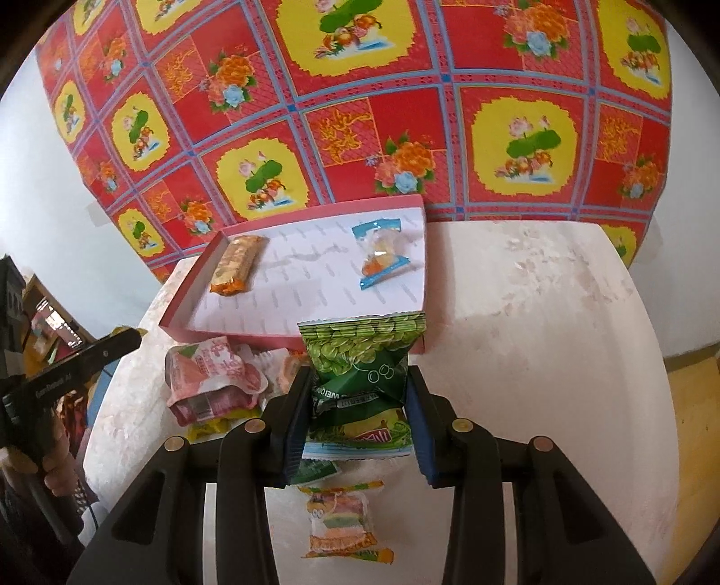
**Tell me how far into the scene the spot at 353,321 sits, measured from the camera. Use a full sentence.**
The spot at 353,321 has a depth from the camera of 0.112 m.

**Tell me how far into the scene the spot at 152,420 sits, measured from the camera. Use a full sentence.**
The spot at 152,420 has a depth from the camera of 0.211 m.

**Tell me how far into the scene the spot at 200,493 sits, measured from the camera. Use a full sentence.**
The spot at 200,493 has a depth from the camera of 0.056 m.

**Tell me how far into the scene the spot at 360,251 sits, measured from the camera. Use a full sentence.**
The spot at 360,251 has a depth from the camera of 0.284 m.

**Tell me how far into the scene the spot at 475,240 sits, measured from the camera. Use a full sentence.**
The spot at 475,240 has a depth from the camera of 0.258 m.

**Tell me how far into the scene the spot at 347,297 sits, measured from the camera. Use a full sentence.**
The spot at 347,297 has a depth from the camera of 0.249 m.

